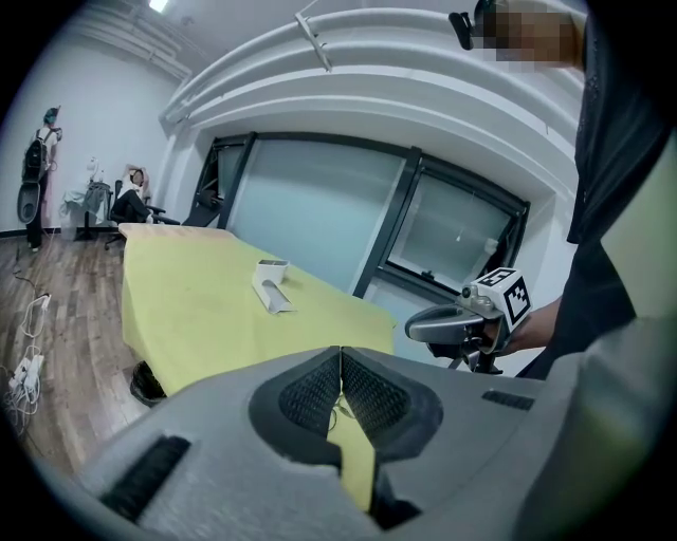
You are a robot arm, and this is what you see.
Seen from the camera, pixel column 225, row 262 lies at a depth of 62.2 centimeters.
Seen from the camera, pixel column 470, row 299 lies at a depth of 20.8 centimeters.
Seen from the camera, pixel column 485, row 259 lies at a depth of 98.4 centimeters.
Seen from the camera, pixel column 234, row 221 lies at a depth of 161.8 centimeters.
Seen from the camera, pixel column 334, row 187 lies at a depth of 119.7 centimeters.
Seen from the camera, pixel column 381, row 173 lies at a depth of 106.6 centimeters.
